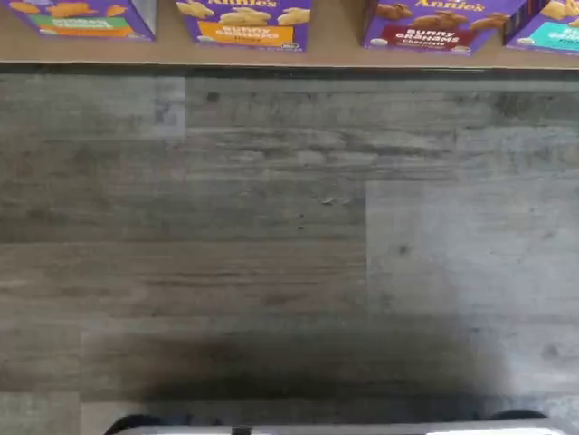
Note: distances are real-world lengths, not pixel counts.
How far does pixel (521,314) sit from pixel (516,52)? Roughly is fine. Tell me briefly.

Pixel (516,52) and pixel (521,314) are 35 centimeters apart.

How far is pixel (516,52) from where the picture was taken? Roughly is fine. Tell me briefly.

Pixel (516,52) sits 69 centimeters from the camera.

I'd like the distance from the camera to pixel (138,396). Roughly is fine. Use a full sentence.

The estimated depth of pixel (138,396) from the camera is 74 centimeters.

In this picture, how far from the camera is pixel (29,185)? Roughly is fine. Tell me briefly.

Looking through the camera, pixel (29,185) is about 74 centimeters away.

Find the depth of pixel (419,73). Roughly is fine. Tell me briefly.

The distance between the lens and pixel (419,73) is 76 centimeters.

